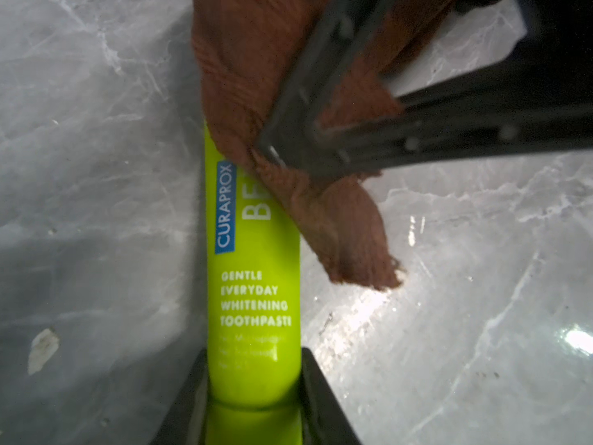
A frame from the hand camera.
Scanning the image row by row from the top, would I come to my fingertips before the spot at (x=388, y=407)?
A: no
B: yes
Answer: B
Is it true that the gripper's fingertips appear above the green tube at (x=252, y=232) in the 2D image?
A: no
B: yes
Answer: A
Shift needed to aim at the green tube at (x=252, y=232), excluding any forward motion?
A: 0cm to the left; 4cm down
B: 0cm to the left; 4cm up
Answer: B
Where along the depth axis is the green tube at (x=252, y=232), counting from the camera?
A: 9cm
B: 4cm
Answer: A
